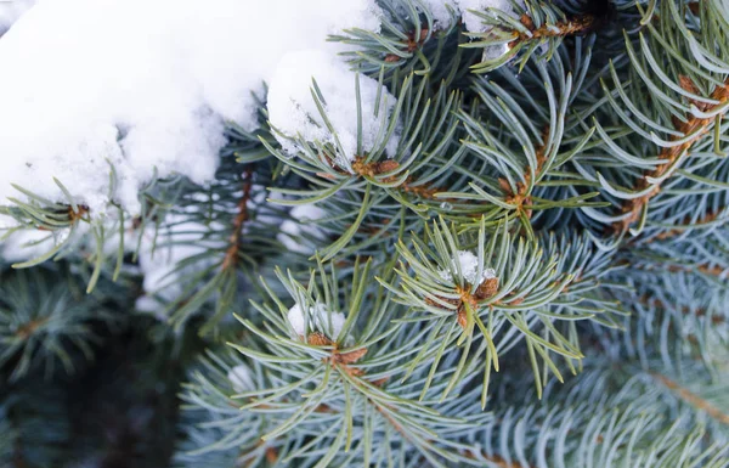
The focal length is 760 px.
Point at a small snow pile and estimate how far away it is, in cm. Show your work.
Location: (335, 105)
Endpoints: (272, 80), (396, 139)
Size in pixels = √((396 − 272)² + (139 − 80)²) = 137 px
True size ≈ 4.0 cm
Depth = focal length × true size / size in pixels = 760 × 4.0 / 137 = 22.2 cm
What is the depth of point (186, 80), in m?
0.252
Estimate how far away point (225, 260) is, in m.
0.293
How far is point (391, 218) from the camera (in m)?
0.251
